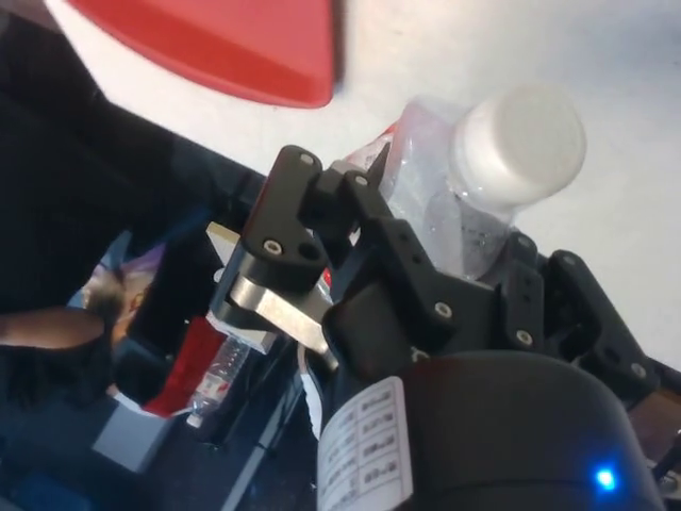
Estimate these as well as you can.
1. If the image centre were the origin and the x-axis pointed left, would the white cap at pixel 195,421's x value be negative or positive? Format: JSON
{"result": "positive"}
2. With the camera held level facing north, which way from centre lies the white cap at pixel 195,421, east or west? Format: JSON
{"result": "west"}
